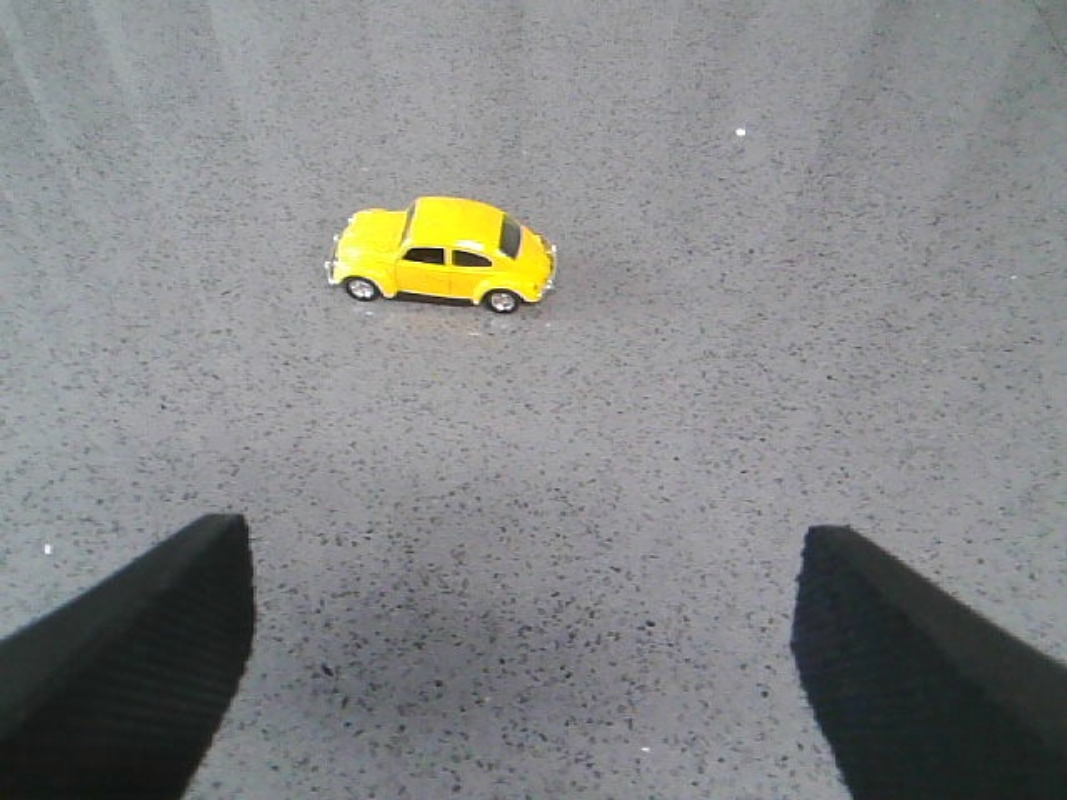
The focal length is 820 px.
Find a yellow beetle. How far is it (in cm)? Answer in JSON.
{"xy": [450, 245], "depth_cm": 38.2}
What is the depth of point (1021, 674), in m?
0.076
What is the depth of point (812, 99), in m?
0.523
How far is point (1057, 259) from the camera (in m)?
0.441
